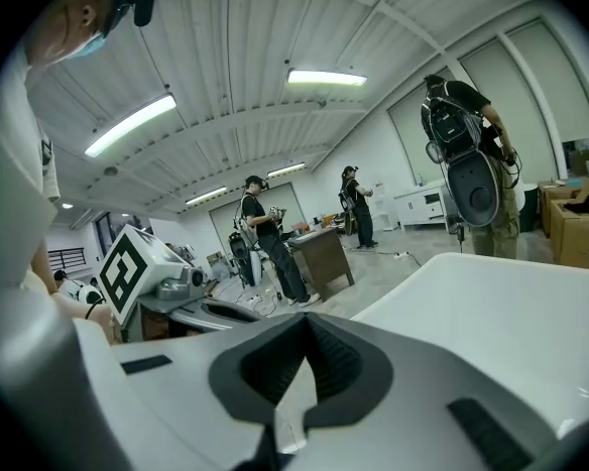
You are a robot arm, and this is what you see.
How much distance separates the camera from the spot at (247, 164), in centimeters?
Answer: 399.3 centimeters
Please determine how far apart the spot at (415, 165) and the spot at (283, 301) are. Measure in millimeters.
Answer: 3617 millimeters
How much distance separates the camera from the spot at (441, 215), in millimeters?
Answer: 1896 millimeters
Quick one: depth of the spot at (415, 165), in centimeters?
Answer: 246.4 centimeters
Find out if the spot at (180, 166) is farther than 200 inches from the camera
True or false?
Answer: false
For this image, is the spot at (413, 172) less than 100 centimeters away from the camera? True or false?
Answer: false
